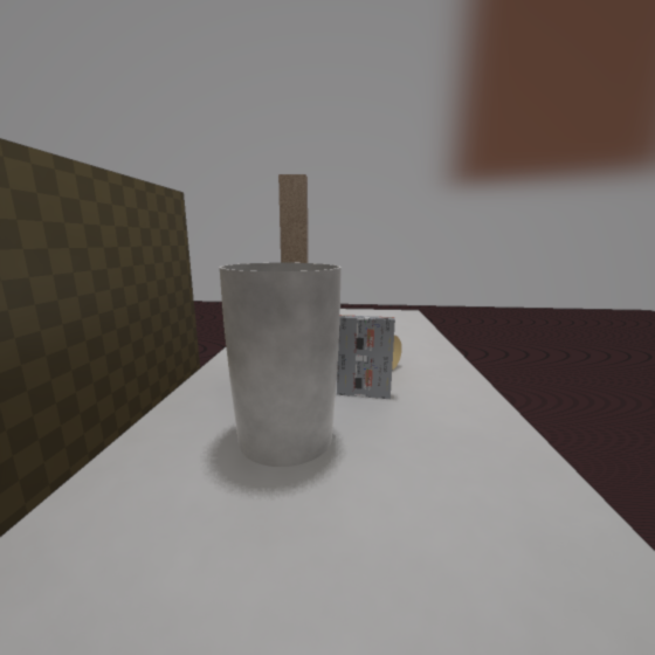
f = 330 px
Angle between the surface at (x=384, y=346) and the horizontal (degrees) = 90
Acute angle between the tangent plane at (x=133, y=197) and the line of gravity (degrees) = 0
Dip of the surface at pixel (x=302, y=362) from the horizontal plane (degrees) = 88
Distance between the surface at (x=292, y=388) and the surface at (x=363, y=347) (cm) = 20.7
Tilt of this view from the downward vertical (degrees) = 76
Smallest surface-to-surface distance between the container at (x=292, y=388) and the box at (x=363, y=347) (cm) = 7.7
